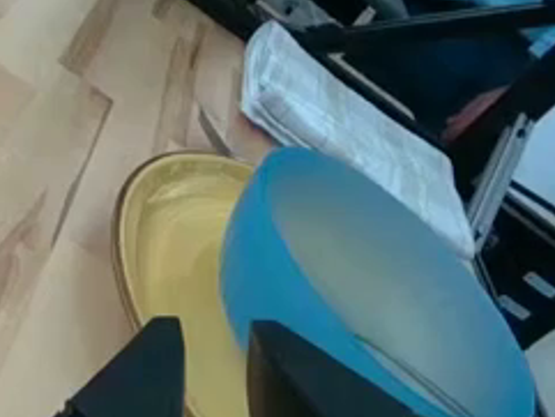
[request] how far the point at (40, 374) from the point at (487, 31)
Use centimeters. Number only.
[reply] 64.2
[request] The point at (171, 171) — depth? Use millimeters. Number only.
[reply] 413
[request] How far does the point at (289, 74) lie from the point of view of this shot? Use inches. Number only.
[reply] 27.9
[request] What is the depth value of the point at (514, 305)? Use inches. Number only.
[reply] 38.2
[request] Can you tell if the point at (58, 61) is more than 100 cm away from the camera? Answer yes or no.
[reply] No.
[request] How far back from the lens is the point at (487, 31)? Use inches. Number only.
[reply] 31.5
